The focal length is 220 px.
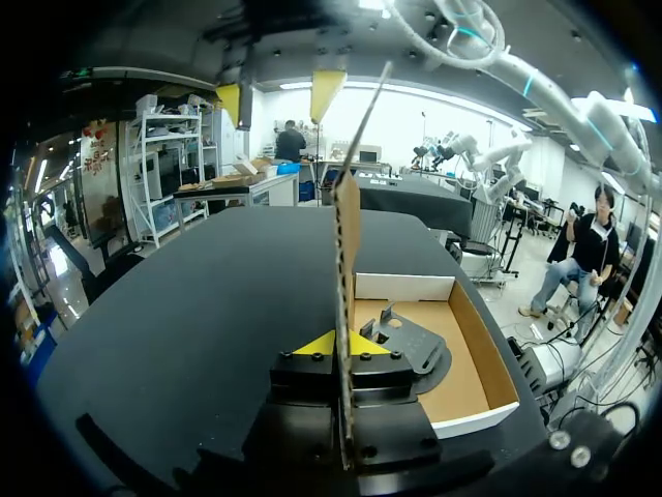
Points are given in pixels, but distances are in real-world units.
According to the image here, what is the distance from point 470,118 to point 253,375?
17.772ft

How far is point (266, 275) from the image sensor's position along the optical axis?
1.129ft

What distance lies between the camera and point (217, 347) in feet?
0.672

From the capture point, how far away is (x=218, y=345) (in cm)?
20.7

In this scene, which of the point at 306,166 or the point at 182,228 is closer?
the point at 182,228

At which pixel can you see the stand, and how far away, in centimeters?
[414, 347], 20.5 centimeters

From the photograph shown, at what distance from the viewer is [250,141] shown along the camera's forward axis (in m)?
3.726

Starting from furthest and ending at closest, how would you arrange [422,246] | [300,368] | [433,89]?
[433,89] > [422,246] > [300,368]

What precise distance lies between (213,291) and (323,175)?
4.168 m

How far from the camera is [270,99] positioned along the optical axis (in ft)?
12.292

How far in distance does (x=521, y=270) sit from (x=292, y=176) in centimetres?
271.5

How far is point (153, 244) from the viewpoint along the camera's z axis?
2055mm

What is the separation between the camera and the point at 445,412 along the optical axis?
144 mm

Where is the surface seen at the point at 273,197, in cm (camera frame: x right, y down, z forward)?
(-113.3, -99.7, 349.5)

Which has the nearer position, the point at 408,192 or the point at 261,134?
the point at 408,192

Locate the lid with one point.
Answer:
(347, 238)

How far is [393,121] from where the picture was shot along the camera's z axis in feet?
12.518

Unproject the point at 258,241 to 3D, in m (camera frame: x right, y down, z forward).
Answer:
(-0.185, -0.032, 0.467)

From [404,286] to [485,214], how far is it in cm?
180.9
